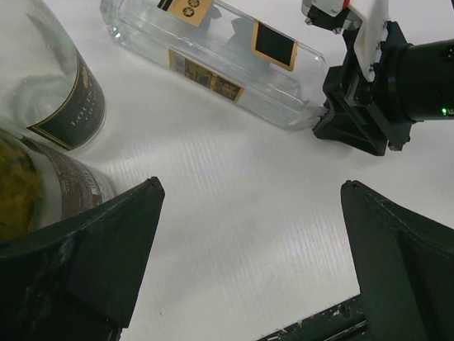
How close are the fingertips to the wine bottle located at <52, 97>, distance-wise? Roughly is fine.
Something like 0.13m.
